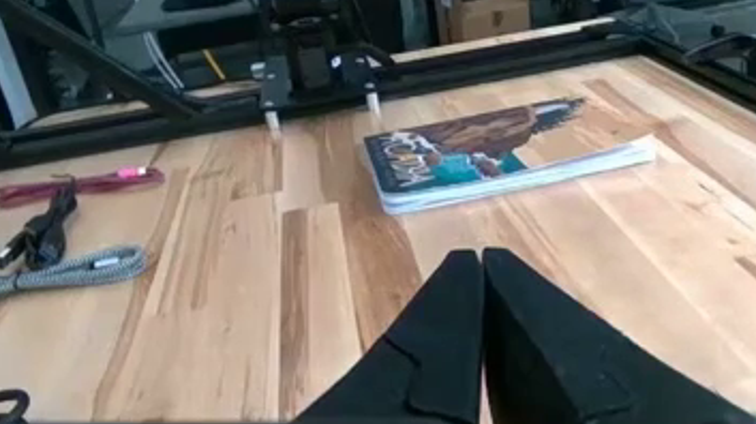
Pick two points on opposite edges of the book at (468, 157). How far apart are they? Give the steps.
Actual size ≈ 19.8 cm
Edge pixels: (375, 176), (607, 131)
Size in pixels = √((607 − 375)² + (176 − 131)²) = 236 px
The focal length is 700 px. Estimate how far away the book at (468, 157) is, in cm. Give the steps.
Distance = focal length × actual size / size in pixels = 700 × 19.8 / 236 = 58.7 cm
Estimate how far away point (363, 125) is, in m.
0.683
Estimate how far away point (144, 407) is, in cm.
35.3
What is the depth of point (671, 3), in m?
3.612
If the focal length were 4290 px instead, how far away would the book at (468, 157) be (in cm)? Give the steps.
Distance = focal length × actual size / size in pixels = 4290 × 19.8 / 236 = 359.9 cm
